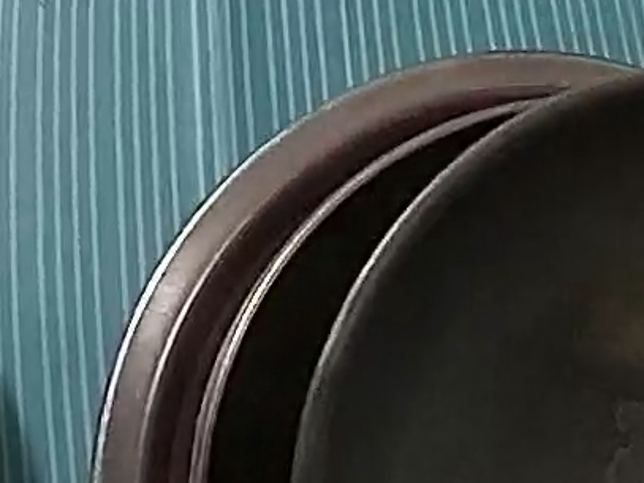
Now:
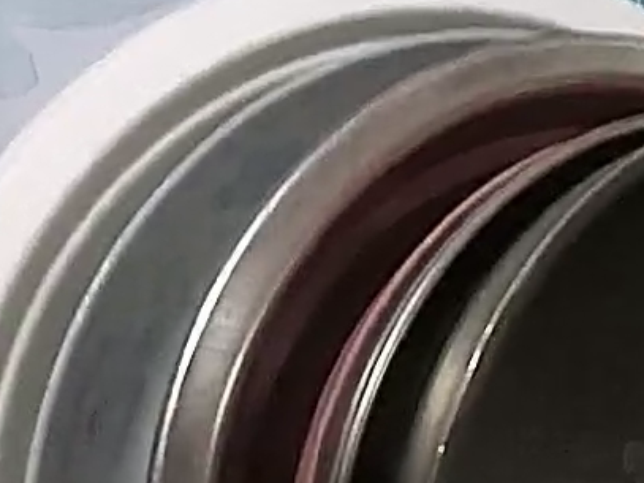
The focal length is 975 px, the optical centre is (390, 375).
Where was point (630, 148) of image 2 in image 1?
moved
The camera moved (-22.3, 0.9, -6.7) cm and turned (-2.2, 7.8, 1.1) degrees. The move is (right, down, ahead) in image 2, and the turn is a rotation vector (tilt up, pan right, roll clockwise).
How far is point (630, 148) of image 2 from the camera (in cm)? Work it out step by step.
Match in image 1: it moved, so can't triangulate
Estimated depth ~ 10.7 cm
